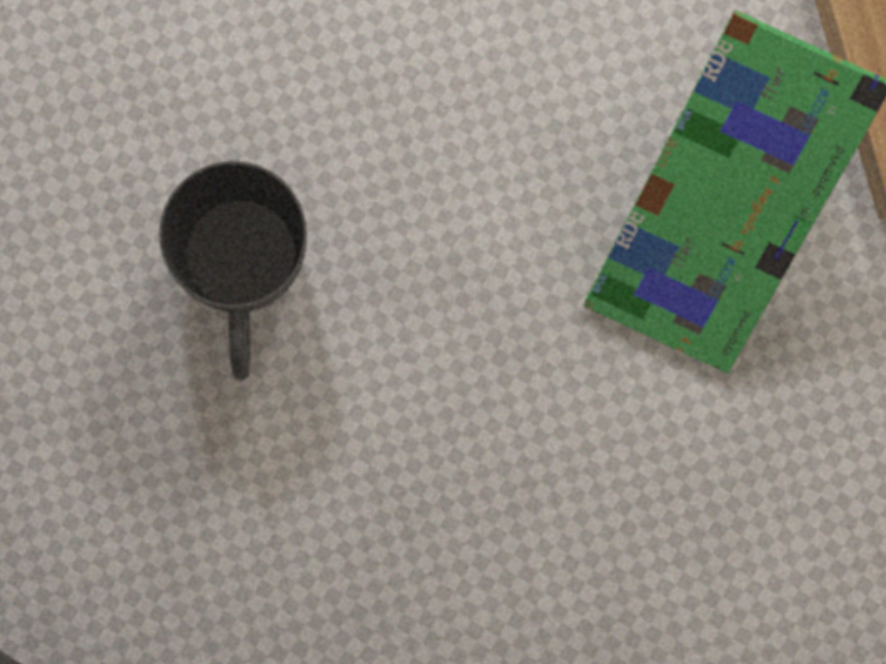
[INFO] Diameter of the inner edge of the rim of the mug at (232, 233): 0.08 m
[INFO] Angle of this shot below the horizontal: 84°
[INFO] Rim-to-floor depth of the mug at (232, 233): 0.08 m
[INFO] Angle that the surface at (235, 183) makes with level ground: 84°
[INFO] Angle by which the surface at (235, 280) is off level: 0°
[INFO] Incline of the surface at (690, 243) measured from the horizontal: 33°
